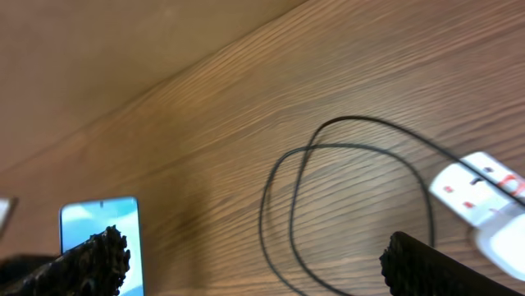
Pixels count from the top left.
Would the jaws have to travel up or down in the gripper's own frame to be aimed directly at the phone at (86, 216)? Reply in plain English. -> In the gripper frame, pointing straight at the phone at (86, 216) requires the gripper to move down.
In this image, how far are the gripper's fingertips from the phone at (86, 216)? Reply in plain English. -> From the end effector fingertips to the phone at (86, 216) it is 0.266 metres.
